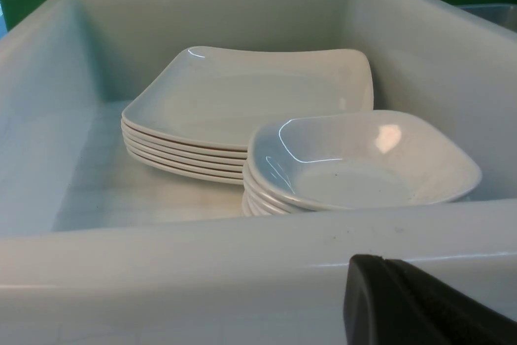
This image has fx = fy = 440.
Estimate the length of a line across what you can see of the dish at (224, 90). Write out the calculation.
Real size ≈ 23.8 cm
Opposite edges: (137, 97), (372, 102)
Apparent size = √((372 - 137)² + (102 - 97)²) = 235 px
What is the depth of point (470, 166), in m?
0.247
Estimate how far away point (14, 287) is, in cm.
13.6
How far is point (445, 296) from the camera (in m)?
0.095
